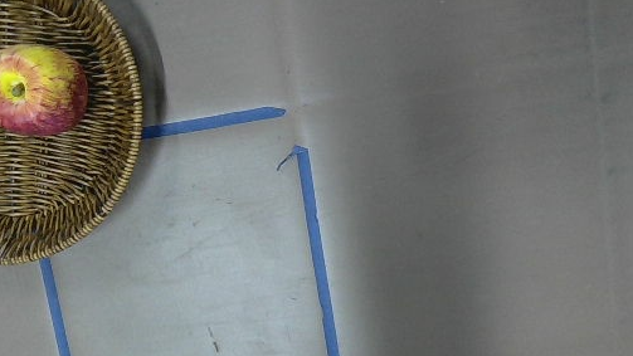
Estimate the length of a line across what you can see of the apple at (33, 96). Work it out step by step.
Real size ≈ 6.4 cm
Opposite edges: (33, 45), (33, 136)
Apparent size = 136 - 45 = 91 px
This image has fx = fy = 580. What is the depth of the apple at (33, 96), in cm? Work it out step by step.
Depth = focal length * real size / apparent size = 580 * 6.4 / 91 = 40.8 cm
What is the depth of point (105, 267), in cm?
50.2
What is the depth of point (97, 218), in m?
0.455
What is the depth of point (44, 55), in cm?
41.8
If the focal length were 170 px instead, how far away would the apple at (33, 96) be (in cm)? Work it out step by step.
Depth = focal length * real size / apparent size = 170 * 6.4 / 91 = 12.0 cm
